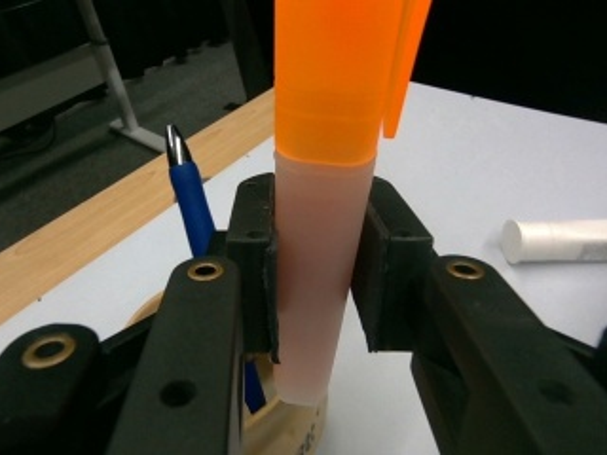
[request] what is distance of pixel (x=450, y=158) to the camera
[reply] 13.6 inches
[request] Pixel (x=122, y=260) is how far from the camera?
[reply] 11.1 inches
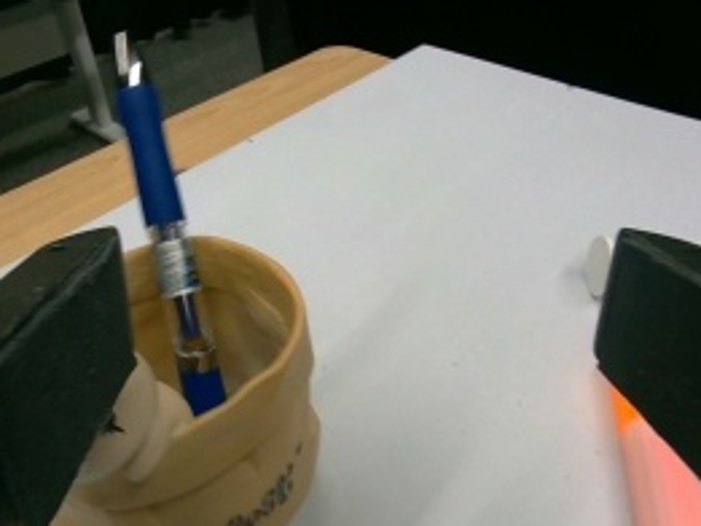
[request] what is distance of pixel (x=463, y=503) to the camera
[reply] 7.5 inches
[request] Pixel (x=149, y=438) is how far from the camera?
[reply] 4.4 inches
